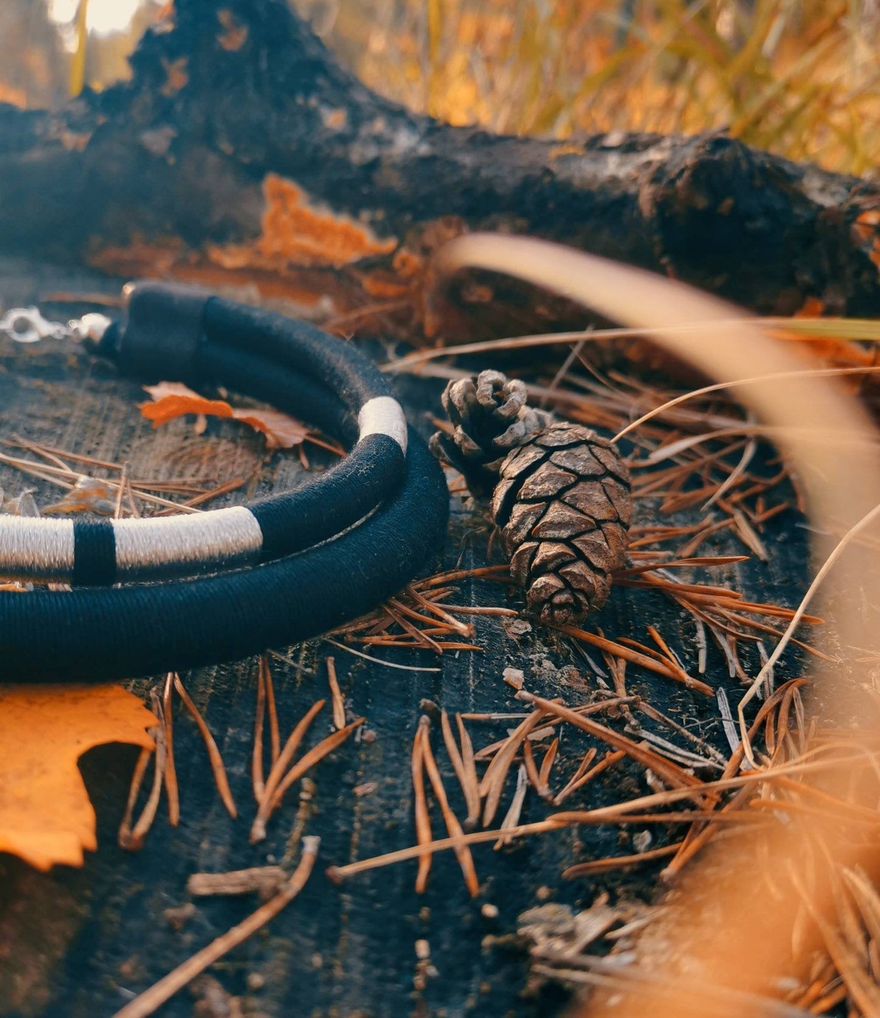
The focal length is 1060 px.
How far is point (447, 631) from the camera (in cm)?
20.2
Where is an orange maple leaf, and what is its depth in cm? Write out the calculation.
Location: (193, 402)
Endpoints: (145, 390), (307, 435)
Size in the image = √((307 − 145)² + (435 − 390)²) = 168 px
Real size ≈ 4.1 cm
Distance = focal length × real size ÷ size in the image = 1060 × 4.1 ÷ 168 = 25.9 cm
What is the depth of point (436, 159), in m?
0.300
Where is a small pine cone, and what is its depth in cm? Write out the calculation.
Location: (563, 519)
Endpoints: (563, 623), (566, 424)
Size in the image = √((566 − 563)² + (623 − 424)²) = 199 px
Real size ≈ 3.9 cm
Distance = focal length × real size ÷ size in the image = 1060 × 3.9 ÷ 199 = 20.8 cm
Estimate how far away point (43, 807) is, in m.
0.159
